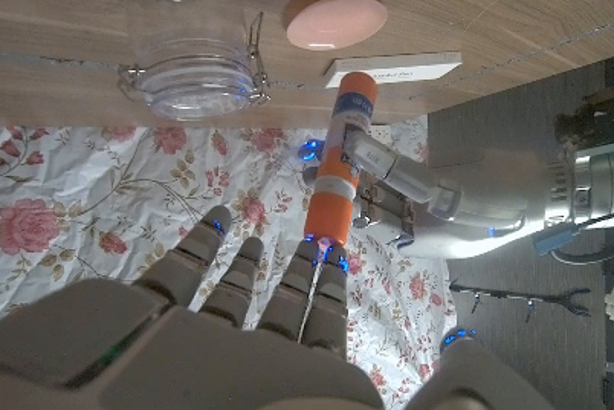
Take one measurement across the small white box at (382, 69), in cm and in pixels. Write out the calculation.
Real span ≈ 19.8 cm
Edge pixels: (326, 74), (460, 64)
Apparent span = √((460 - 326)² + (74 - 64)²) = 134 px
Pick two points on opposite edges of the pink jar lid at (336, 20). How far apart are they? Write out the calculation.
Real span ≈ 9.4 cm
Edge pixels: (288, 28), (386, 13)
Apparent span = √((386 - 288)² + (28 - 13)²) = 99 px
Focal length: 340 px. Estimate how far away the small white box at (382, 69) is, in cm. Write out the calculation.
Distance from the camera = focal length · real span / apparent span = 340 · 19.8 / 134 = 50.2 cm
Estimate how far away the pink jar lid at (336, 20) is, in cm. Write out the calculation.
Distance from the camera = focal length · real span / apparent span = 340 · 9.4 / 99 = 32.3 cm
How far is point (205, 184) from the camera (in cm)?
69.1
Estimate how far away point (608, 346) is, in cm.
158.6
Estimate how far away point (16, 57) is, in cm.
32.0
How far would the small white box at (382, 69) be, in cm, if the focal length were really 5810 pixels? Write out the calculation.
Distance from the camera = focal length · real span / apparent span = 5810 · 19.8 / 134 = 858.5 cm
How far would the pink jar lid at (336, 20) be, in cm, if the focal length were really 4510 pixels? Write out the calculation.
Distance from the camera = focal length · real span / apparent span = 4510 · 9.4 / 99 = 428.2 cm
